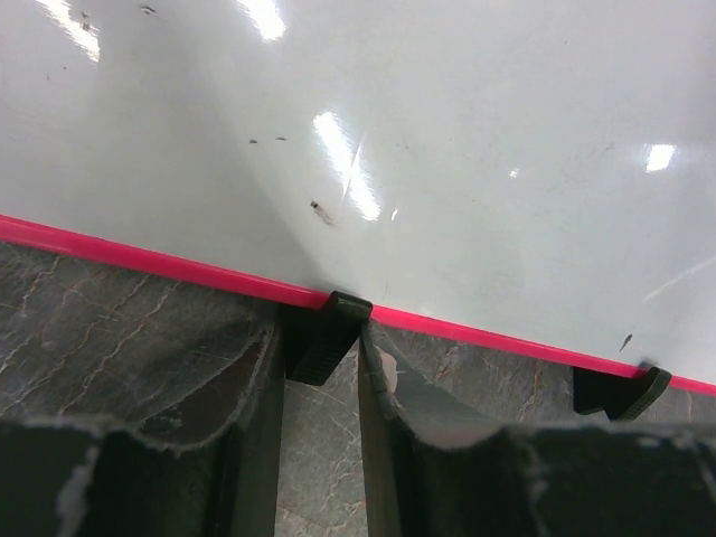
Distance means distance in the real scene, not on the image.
A straight line from the spot at (364, 115) to the spot at (611, 320) would be 0.138 m long.
Seen from the camera, the spot at (121, 186) lies at a depth of 0.101 m.
Along the camera's viewing axis, the spot at (106, 210) is 0.102 m out.
The depth of the spot at (364, 115) is 0.119 m.
In this image, the depth of the spot at (232, 79) is roughly 0.102 m.
